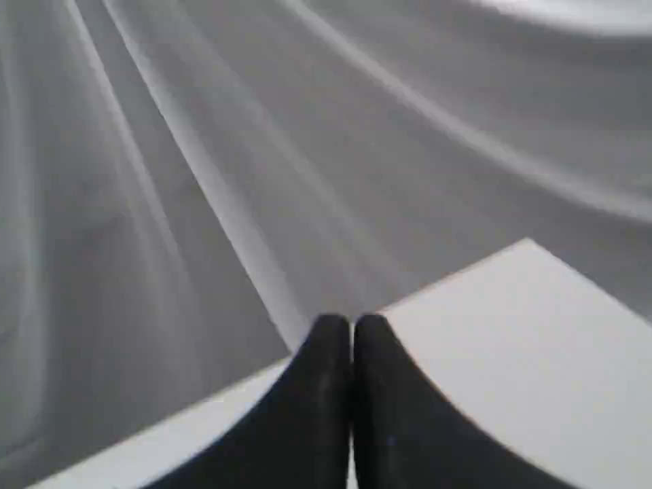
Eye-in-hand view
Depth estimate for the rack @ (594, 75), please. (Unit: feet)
not visible
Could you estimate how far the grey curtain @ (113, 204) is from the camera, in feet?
4.2
